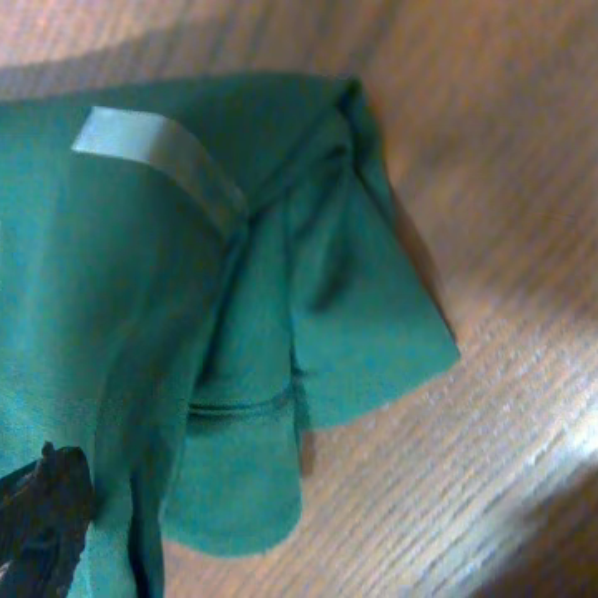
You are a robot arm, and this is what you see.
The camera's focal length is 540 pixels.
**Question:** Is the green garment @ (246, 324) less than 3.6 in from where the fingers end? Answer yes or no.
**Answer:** yes

